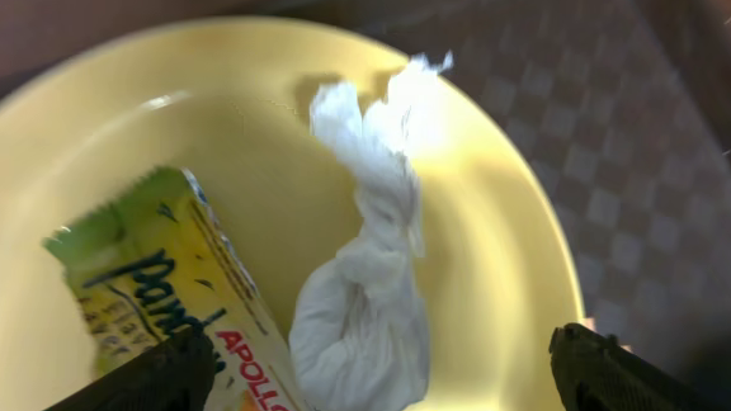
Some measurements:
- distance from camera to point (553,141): 15 centimeters
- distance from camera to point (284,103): 13 centimeters
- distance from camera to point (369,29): 15 centimeters
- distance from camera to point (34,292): 12 centimeters
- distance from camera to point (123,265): 12 centimeters
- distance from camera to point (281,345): 12 centimeters
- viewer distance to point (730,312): 14 centimeters
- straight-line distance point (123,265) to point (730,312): 20 centimeters
